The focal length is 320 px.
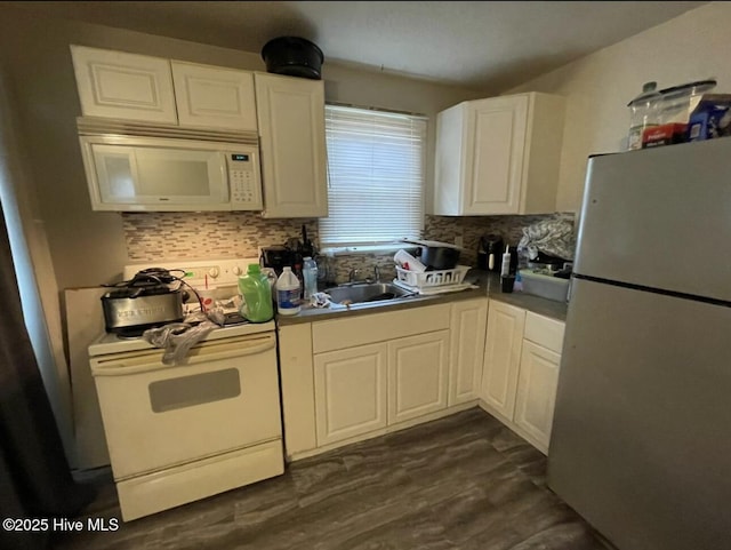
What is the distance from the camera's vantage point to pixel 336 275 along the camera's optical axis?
7.34 feet

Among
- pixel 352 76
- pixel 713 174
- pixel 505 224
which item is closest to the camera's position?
pixel 713 174

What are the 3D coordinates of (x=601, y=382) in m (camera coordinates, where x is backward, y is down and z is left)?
(-1.25, 0.42, -0.92)

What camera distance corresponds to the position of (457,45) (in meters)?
1.50

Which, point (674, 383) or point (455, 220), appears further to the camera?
point (455, 220)

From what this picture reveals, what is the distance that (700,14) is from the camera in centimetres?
141

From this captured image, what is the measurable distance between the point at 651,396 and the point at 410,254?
1469mm

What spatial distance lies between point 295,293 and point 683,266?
4.78 ft

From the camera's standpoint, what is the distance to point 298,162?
1.70 m

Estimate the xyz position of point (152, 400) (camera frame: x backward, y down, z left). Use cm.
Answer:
(-137, 53, 91)

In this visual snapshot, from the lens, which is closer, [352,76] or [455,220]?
[352,76]

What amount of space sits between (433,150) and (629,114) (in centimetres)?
112

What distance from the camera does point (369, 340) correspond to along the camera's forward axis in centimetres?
173

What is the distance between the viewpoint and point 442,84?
2.25 metres

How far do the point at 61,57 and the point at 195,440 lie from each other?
6.08 feet

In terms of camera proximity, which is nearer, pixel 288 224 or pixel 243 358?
pixel 243 358

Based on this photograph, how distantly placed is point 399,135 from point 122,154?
1.62 m

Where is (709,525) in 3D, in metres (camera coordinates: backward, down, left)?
(-0.99, 0.77, -1.06)

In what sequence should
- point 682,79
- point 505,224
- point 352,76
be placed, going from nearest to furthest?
point 682,79 → point 352,76 → point 505,224

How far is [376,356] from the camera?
1.77m

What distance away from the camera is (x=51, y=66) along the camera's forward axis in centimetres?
147

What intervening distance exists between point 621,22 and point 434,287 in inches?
55.9

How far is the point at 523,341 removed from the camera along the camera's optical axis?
5.79 ft
